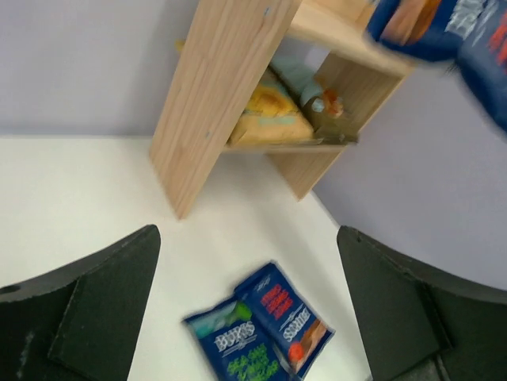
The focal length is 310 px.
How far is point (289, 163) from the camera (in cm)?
91.7
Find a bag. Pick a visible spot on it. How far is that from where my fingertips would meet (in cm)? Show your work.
Where the fingertips would meet: pixel (250, 233), depth ≈ 14.9 cm
Bag: pixel (298, 332), depth ≈ 57.3 cm
Ahead = object depth - fingertip depth = 57.3 - 14.9 = 42.4 cm
Right of the fingertips ≈ 8.3 cm
Down from the fingertips ≈ 24.1 cm
Distance = sqrt(ahead^2 + right^2 + down^2) = sqrt(42.4^2 + 8.3^2 + 24.1^2) = 49.5 cm
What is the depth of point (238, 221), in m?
0.73
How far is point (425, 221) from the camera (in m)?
0.80
